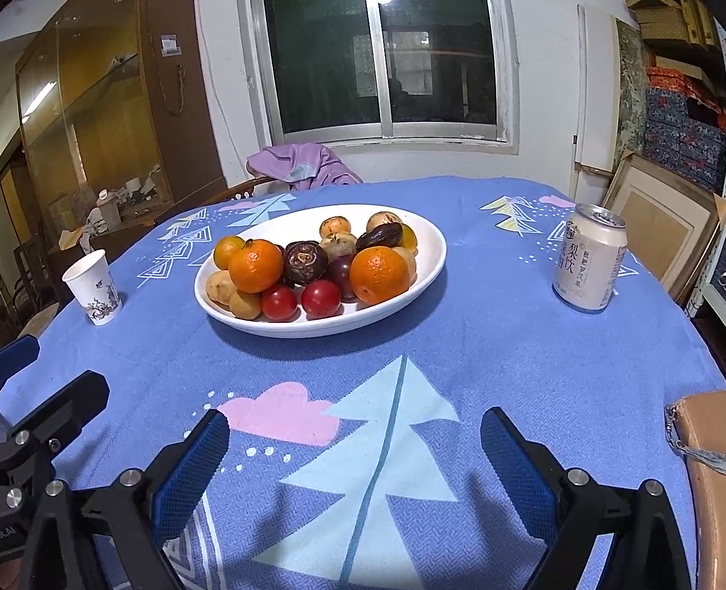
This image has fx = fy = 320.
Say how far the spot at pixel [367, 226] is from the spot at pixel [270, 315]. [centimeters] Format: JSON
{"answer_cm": 16.4}
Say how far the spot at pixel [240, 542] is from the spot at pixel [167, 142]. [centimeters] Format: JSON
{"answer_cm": 132.8}
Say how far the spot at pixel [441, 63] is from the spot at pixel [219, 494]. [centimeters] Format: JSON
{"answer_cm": 158.7}
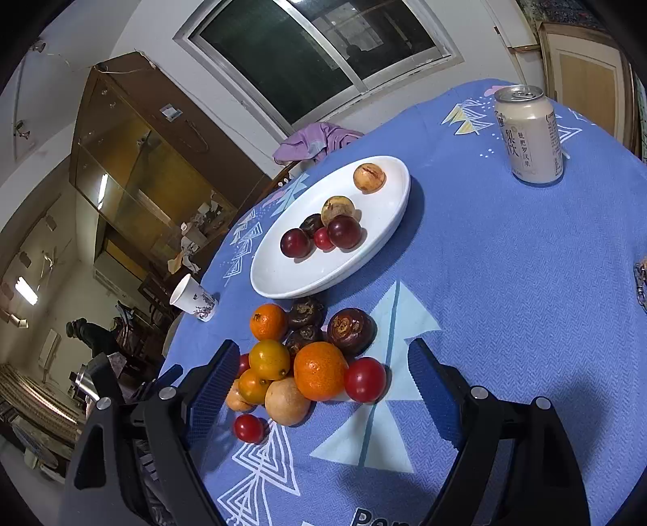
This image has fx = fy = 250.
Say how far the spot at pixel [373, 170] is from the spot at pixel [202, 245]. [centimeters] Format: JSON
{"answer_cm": 130.7}
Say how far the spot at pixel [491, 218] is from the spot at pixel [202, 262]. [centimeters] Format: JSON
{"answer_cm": 153.7}
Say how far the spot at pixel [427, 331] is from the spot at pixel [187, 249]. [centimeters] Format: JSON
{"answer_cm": 159.1}
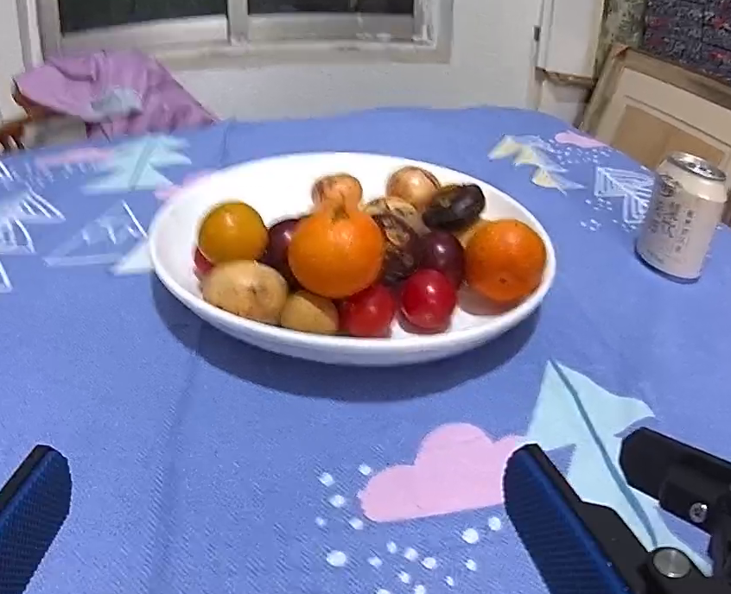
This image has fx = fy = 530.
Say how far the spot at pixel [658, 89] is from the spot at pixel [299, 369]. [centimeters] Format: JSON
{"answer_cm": 143.7}
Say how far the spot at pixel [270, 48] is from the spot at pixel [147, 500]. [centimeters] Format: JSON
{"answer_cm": 135.6}
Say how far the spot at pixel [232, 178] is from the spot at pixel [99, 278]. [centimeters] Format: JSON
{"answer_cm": 13.0}
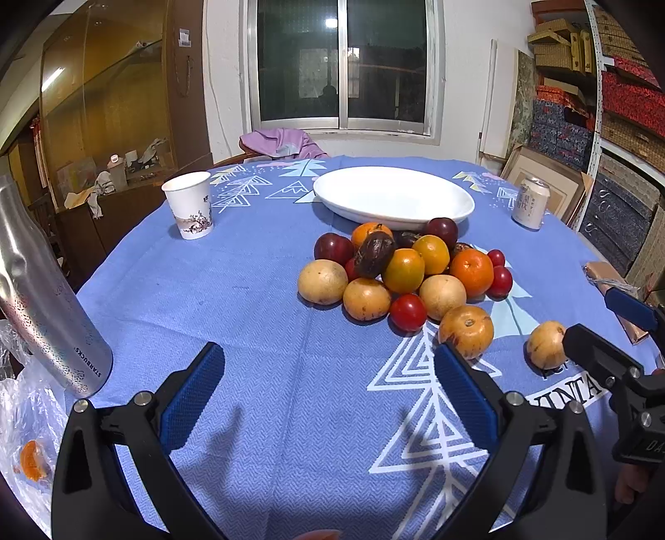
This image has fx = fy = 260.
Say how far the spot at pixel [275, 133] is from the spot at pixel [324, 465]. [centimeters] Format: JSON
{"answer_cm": 126.8}
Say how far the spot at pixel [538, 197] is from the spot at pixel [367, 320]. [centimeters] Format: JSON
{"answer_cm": 39.5}
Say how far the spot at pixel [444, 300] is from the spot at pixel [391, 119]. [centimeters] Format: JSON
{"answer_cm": 154.9}
